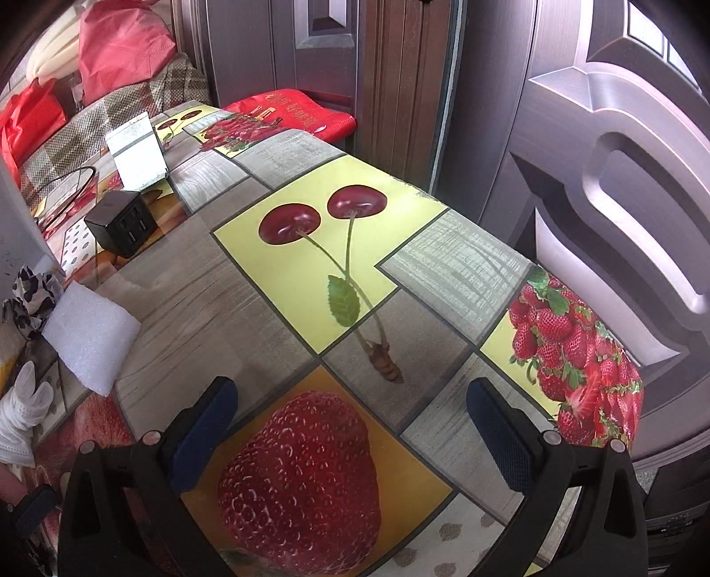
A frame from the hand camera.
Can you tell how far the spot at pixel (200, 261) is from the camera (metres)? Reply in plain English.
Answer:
The spot at pixel (200, 261) appears at a camera distance of 0.152 m.
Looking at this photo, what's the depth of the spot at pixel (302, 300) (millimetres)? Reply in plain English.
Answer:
In camera coordinates, the spot at pixel (302, 300) has a depth of 133 mm.
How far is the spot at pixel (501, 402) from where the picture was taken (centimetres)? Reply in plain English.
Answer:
The spot at pixel (501, 402) sits 8.3 cm from the camera.
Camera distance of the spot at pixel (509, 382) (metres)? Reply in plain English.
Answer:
Looking through the camera, the spot at pixel (509, 382) is about 0.106 m away.
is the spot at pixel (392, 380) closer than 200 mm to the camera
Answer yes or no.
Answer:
Yes
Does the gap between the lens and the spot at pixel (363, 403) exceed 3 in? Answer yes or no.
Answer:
Yes
